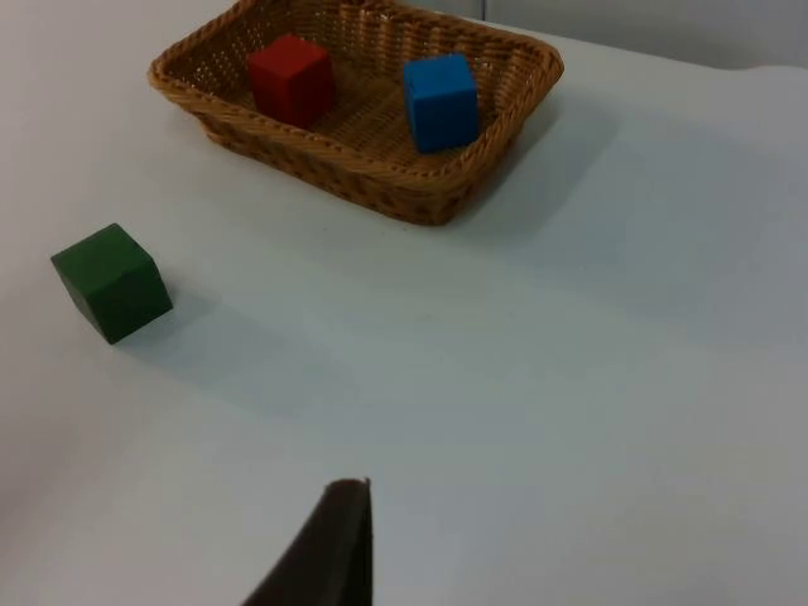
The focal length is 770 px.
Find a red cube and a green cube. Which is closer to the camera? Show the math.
Red cube: pixel (291, 72), depth ≈ 60.6 cm
Green cube: pixel (110, 277), depth ≈ 48.9 cm
Compare the depths: 48.9 < 60.6
Closer to the camera: green cube
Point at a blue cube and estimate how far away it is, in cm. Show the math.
Pixel: (438, 85)
Opposite edges: (434, 58), (449, 147)
Apparent size = √((449 - 434)² + (147 - 58)²) = 90 px
Real size ≈ 6.8 cm
Distance from the camera = focal length × real size / apparent size = 770 × 6.8 / 90 = 58.2 cm
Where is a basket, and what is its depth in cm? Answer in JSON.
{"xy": [357, 154], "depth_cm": 53.4}
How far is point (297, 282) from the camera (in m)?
0.54
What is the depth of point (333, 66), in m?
0.70
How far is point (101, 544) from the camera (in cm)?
42.1
